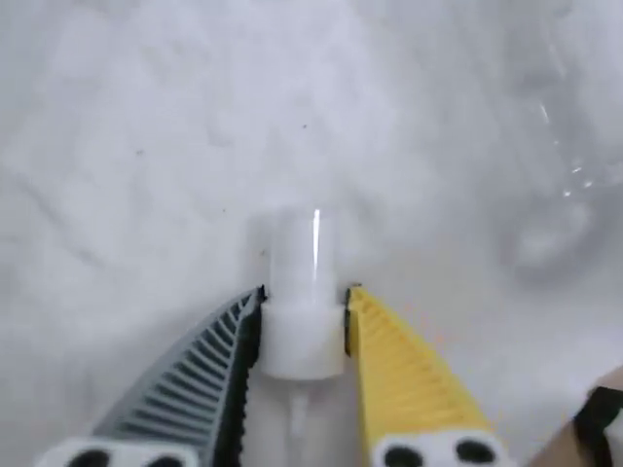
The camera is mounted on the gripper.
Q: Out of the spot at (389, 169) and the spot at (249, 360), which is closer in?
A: spot at (249, 360)
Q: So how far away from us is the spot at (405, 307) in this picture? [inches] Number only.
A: 5.3
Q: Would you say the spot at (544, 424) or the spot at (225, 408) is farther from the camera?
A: spot at (544, 424)
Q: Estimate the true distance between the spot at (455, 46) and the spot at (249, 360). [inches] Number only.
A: 4.4
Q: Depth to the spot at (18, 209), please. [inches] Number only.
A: 4.9
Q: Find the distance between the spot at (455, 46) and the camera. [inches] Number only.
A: 5.4
